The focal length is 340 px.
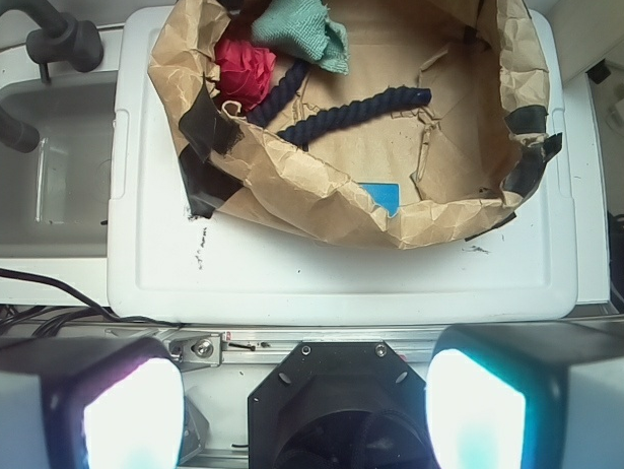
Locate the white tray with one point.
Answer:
(322, 279)

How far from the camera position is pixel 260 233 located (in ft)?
0.972

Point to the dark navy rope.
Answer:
(356, 110)

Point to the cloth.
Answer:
[302,23]

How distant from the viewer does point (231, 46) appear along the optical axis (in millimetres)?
250

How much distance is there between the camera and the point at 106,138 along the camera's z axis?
33.8cm

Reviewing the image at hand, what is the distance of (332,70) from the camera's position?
0.277 meters

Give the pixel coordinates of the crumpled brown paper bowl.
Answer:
(290,182)

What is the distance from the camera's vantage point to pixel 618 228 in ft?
1.047

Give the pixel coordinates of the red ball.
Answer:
(243, 71)

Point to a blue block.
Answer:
[384,195]

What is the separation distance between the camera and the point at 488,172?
285 mm

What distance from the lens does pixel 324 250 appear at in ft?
0.973
